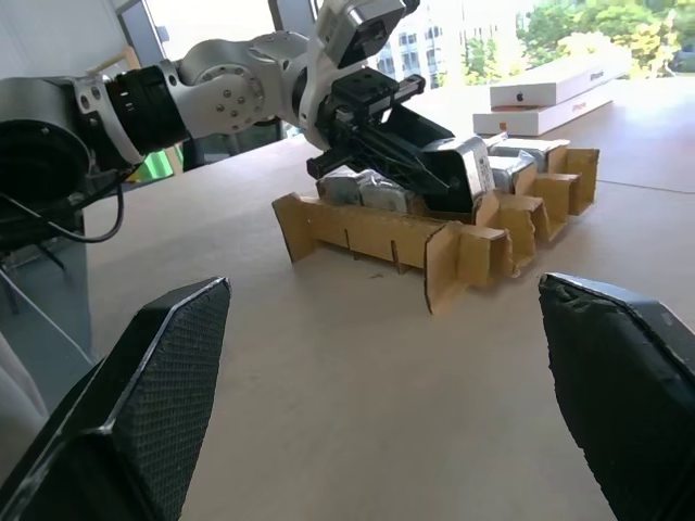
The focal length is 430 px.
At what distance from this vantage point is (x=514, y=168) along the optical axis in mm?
266

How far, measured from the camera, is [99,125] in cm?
28.6

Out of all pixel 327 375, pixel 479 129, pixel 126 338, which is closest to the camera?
pixel 126 338

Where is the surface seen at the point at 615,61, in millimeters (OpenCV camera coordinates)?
(333, -244, 521)

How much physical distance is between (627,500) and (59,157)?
1.044 feet

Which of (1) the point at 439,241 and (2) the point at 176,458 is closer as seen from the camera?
(2) the point at 176,458

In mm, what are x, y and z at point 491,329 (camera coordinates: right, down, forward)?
(74, 34, 214)

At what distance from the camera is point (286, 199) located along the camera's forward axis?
1.058 feet

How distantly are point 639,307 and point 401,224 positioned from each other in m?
0.20

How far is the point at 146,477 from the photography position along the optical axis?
6.0cm

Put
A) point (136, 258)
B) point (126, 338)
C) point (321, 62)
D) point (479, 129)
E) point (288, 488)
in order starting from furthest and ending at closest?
1. point (479, 129)
2. point (136, 258)
3. point (321, 62)
4. point (288, 488)
5. point (126, 338)

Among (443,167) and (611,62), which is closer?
(443,167)

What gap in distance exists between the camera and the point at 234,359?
0.24 m

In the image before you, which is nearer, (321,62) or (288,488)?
(288,488)

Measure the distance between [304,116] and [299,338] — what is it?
0.15m

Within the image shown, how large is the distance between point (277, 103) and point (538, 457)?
275 millimetres

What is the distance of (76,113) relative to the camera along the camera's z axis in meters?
0.28

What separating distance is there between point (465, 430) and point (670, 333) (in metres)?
0.11

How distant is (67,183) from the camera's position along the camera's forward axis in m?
0.28

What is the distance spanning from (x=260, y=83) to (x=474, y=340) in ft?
0.74

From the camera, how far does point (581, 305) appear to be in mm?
80

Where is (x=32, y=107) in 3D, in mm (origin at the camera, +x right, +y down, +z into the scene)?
(-189, -93, 259)

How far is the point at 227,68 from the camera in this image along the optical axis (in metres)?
0.29
